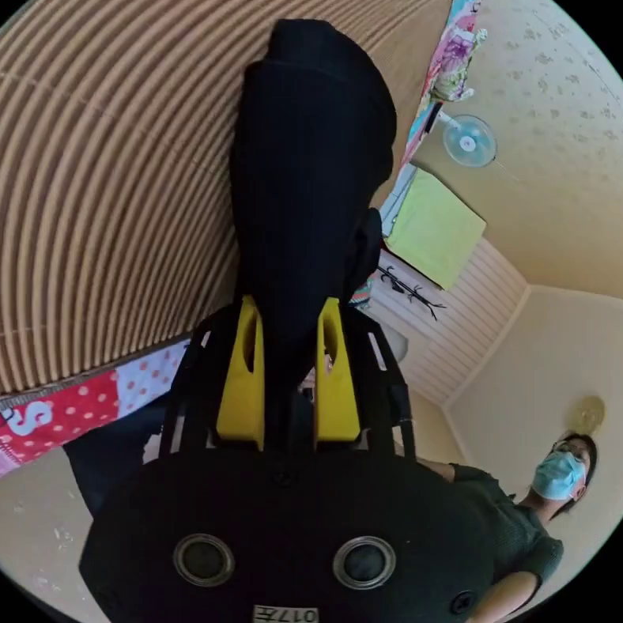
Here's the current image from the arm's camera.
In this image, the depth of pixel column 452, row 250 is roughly 208.7 cm.
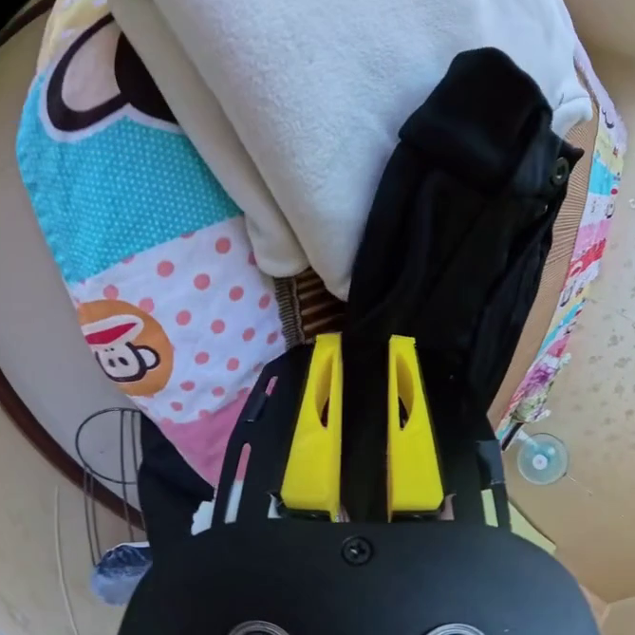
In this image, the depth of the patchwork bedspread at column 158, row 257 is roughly 12.8 cm.
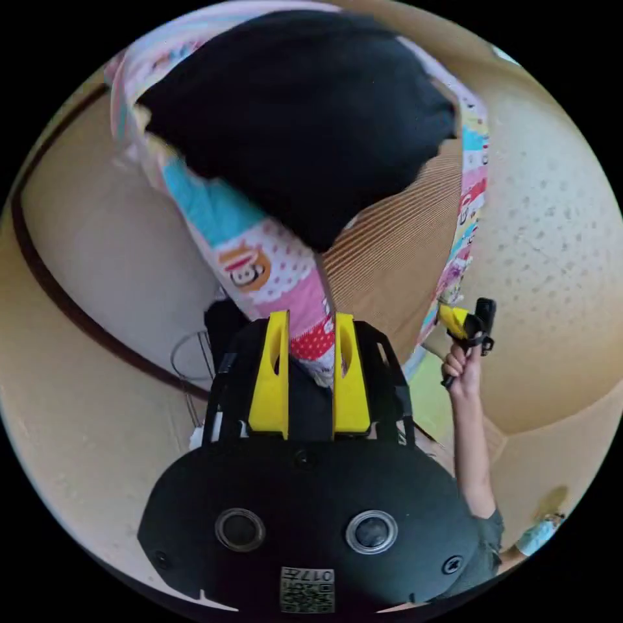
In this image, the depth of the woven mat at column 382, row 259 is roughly 43.9 cm.
